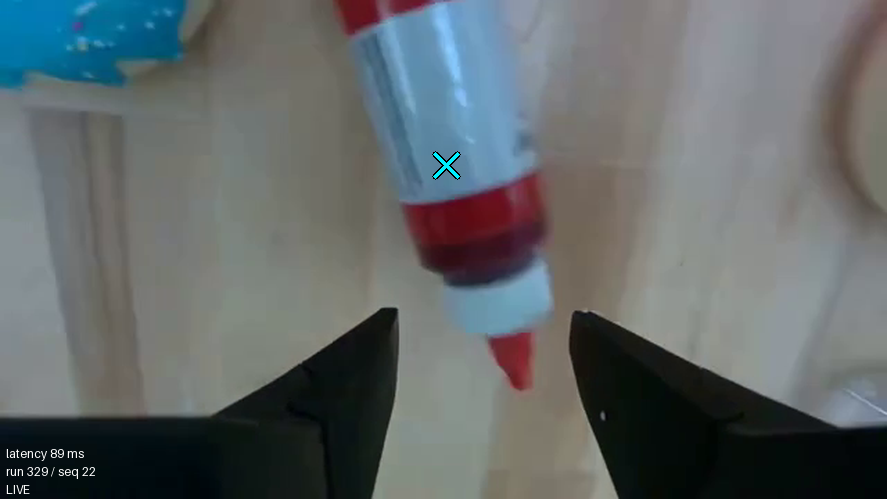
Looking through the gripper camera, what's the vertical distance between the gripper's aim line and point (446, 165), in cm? 4cm up.
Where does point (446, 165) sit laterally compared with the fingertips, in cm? 1cm left.
